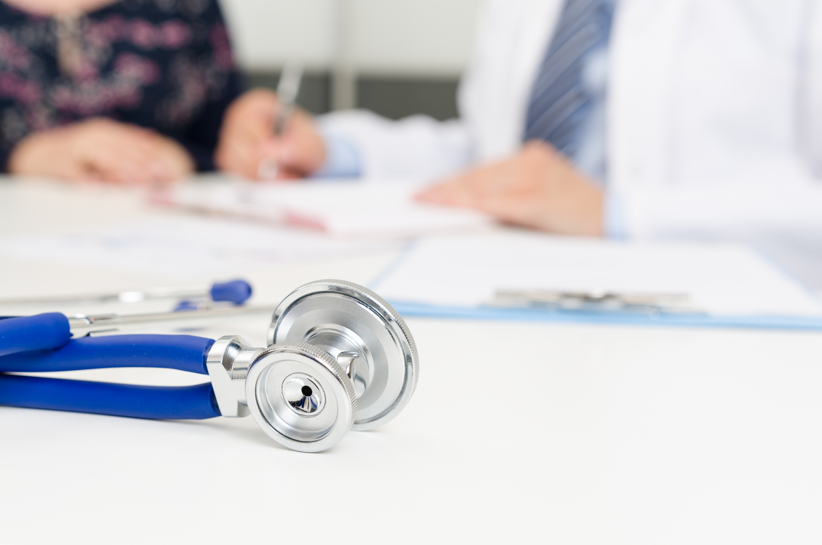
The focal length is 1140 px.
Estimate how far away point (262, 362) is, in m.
0.40
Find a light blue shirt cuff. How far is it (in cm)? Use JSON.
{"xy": [339, 158], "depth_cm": 112.5}
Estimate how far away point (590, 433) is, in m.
0.43
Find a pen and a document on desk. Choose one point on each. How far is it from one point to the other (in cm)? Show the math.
Pen: pixel (283, 114), depth ~ 107.1 cm
Document on desk: pixel (326, 207), depth ~ 79.5 cm
Gap in the image plane ~ 12.0 cm
Depth gap = 107.1 - 79.5 = 27.6 cm
Straight-line distance = sqrt(gap in the image plane**2 + depth gap**2) = sqrt(12.0**2 + 27.6**2) = 30.1 cm
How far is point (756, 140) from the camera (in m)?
0.89
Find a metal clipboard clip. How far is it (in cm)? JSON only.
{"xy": [595, 301], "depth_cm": 54.2}
